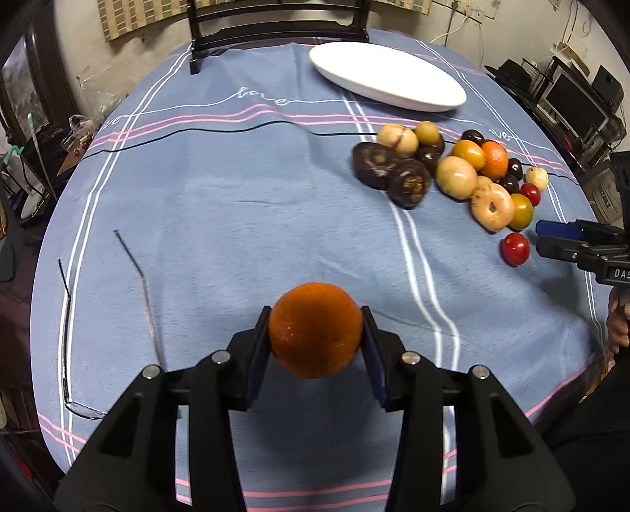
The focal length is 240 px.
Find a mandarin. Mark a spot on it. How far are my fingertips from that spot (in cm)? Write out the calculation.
Where the fingertips would meet: pixel (314, 312), depth ≈ 13.1 cm
Mandarin: pixel (315, 322), depth ≈ 9.1 cm
Ahead = object depth − fingertip depth = 9.1 − 13.1 = -4.0 cm
Right of the fingertips ≈ 0.1 cm
Down from the fingertips ≈ -0.6 cm
Distance = √(ahead² + right² + down²) = √((-4.0)² + 0.1² + (-0.6)²) = 4.0 cm
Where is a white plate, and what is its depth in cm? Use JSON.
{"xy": [381, 73], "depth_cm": 31.5}
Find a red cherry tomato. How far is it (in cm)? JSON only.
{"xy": [515, 246], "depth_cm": 16.5}
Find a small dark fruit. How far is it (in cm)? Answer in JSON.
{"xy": [375, 160], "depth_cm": 19.4}
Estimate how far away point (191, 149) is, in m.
0.206
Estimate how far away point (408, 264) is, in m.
0.168
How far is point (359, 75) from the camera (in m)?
0.302
